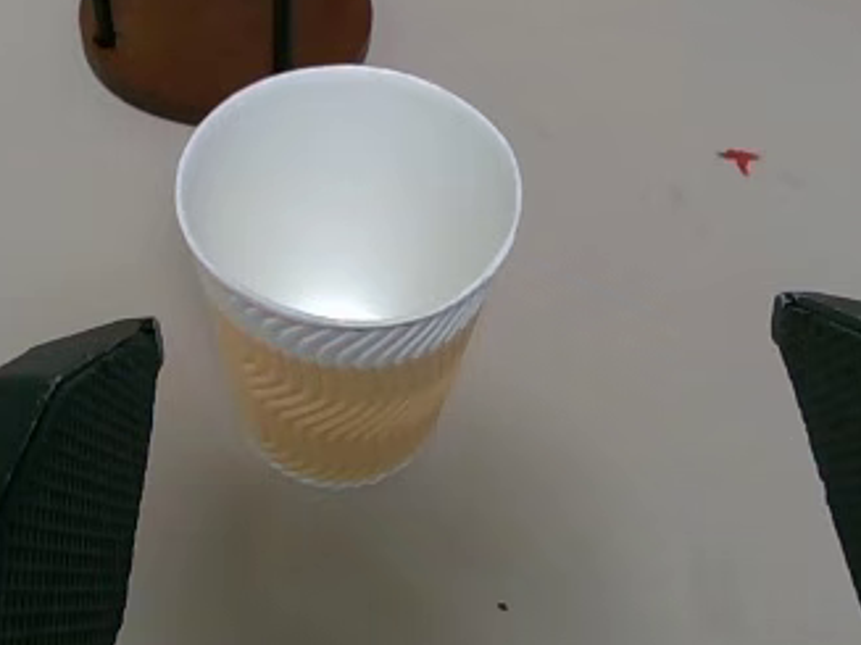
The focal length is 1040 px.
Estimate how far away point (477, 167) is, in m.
0.215
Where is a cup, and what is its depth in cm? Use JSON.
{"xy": [348, 196], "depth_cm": 23.4}
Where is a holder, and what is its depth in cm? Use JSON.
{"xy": [225, 6], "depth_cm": 35.1}
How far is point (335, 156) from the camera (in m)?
0.231
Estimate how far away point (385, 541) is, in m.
0.250
